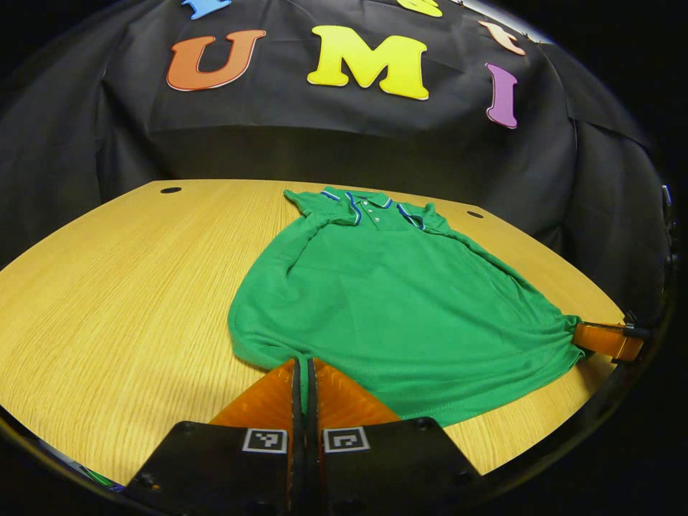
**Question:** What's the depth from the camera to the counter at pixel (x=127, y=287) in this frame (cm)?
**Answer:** 15.4

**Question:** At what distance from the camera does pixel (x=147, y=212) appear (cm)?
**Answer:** 30.0

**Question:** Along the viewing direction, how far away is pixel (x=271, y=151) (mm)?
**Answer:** 531

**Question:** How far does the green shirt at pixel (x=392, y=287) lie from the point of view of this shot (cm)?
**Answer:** 25.3

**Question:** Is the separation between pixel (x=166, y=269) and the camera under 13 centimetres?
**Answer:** No

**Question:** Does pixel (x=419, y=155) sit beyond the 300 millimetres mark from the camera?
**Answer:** Yes

